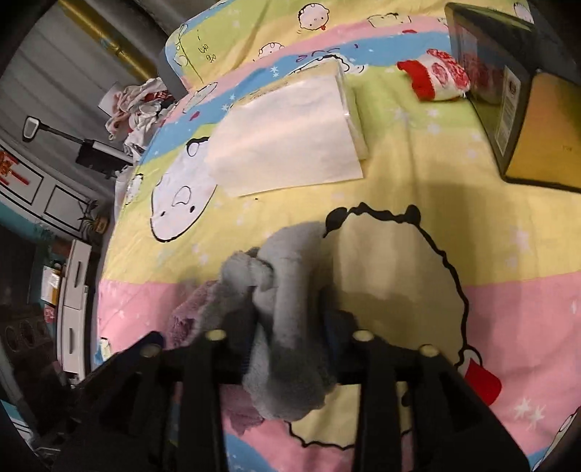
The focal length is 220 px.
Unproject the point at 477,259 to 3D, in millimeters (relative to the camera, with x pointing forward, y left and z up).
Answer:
(92, -104, -12)

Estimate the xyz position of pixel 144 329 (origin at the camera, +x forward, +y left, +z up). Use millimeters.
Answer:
(196, 165, -103)

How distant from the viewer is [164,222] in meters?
0.254

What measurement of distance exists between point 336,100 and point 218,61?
491 mm

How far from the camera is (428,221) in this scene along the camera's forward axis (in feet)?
0.375

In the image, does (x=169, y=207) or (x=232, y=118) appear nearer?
(x=232, y=118)

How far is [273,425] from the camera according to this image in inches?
3.89

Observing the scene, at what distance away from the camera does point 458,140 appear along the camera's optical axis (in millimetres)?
120

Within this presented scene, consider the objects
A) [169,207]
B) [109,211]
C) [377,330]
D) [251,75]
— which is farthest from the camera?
[109,211]

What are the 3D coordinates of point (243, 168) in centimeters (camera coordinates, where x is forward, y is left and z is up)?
(16.0, 3.6, 5.2)

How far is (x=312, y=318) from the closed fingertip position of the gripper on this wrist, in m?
0.027

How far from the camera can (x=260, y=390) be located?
0.263ft

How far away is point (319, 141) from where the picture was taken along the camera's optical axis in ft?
0.417

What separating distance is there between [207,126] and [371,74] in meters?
0.241

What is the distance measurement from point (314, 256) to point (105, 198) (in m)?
2.325

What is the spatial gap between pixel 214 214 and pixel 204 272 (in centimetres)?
5.9

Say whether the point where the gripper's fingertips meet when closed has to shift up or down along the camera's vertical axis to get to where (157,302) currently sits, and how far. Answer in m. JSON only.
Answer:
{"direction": "down", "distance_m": 0.033}

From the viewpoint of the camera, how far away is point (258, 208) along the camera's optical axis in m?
0.183

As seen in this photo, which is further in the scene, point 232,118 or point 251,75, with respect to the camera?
point 251,75

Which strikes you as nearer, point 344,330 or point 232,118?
point 344,330

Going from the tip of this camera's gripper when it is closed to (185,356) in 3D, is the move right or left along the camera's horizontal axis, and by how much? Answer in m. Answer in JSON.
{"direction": "left", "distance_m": 0.042}

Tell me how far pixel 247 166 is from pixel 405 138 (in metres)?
0.122

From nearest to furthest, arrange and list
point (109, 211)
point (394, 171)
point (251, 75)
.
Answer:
point (394, 171) → point (251, 75) → point (109, 211)

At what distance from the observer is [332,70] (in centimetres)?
12.7

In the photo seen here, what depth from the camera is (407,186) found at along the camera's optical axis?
12.8cm

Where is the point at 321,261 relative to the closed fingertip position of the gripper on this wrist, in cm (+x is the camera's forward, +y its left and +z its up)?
(0.2, -1.7, 2.2)

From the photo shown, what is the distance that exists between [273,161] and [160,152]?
1.097 feet
